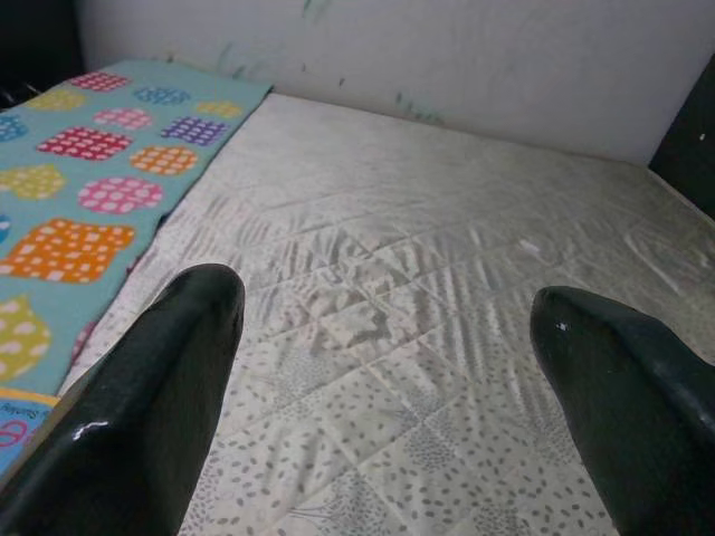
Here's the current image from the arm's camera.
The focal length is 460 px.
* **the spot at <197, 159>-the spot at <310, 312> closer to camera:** spot at <310, 312>
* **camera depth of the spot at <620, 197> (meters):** 1.211
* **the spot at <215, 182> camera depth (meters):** 0.862
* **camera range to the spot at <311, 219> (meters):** 0.815
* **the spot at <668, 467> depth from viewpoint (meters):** 0.061
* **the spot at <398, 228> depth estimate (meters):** 0.847
